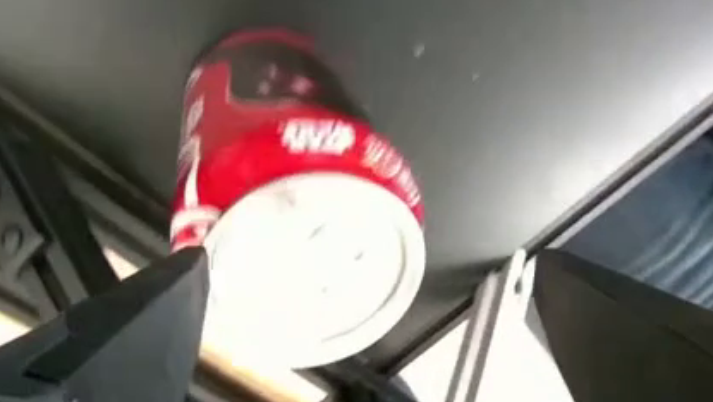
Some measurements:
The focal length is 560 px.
nearer to lens (the red soda can seen at (289,193) / point (150,136))	the red soda can seen at (289,193)
nearer to lens (point (512,246) / point (201,208))	point (201,208)
nearer to lens (point (457,370) / point (310,318))	point (310,318)
estimated depth of point (7,318)	26.0 cm
